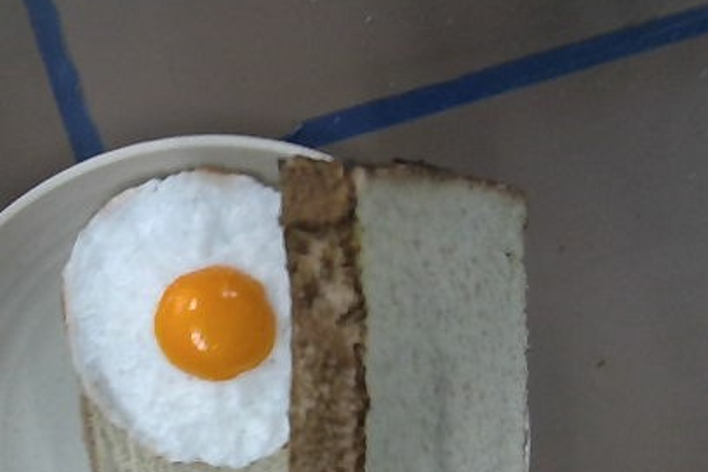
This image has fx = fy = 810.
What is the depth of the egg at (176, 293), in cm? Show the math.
Physical size ≈ 8.8 cm
Edges: (176, 173), (176, 460)
Size in the image = 460 − 173 = 287 px
Distance = focal length × physical size / size in the image = 810 × 8.8 / 287 = 24.8 cm
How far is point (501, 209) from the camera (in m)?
0.163
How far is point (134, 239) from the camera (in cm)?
24.4
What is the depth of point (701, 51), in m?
0.291
